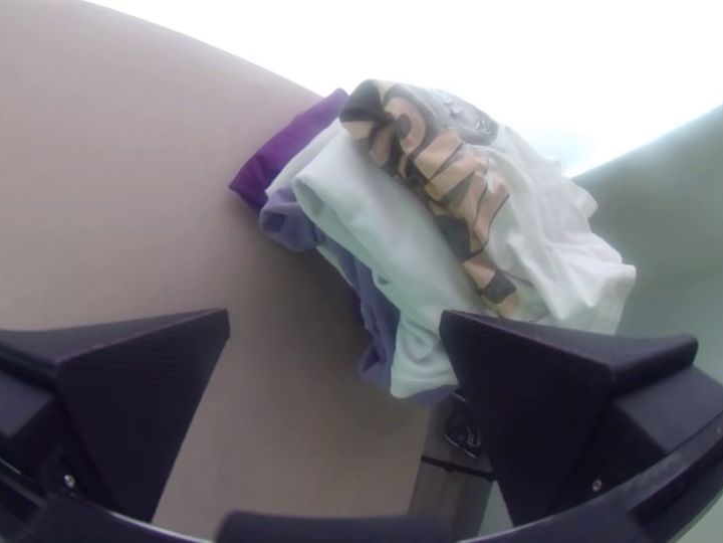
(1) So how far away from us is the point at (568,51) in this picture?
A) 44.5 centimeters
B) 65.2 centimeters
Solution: A
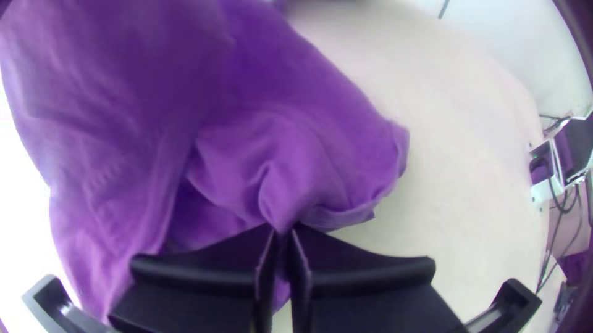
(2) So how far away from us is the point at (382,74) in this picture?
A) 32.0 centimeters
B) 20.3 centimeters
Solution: B
